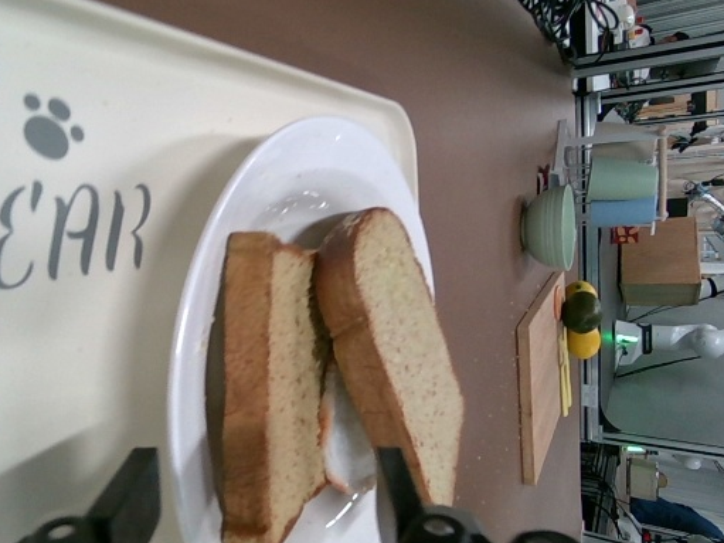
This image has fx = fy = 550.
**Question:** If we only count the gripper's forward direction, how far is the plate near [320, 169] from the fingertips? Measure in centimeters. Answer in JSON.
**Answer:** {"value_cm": 8.7}

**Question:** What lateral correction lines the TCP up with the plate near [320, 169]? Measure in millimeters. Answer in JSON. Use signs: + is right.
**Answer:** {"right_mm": 19}

